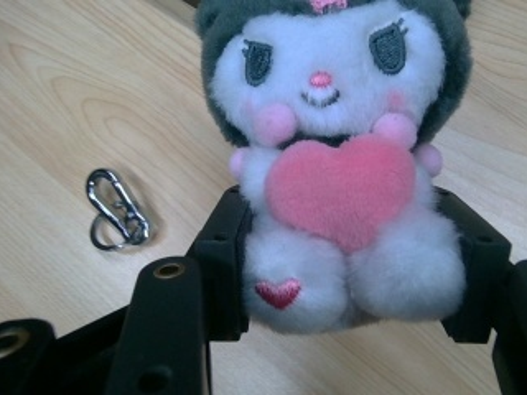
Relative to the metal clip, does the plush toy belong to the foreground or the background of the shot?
the foreground

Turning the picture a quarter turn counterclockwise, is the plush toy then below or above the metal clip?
above

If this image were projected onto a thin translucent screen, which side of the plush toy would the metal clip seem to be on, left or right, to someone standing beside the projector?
left

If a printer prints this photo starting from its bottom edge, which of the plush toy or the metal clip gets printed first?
the metal clip

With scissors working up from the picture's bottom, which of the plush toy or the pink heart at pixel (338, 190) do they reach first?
the pink heart

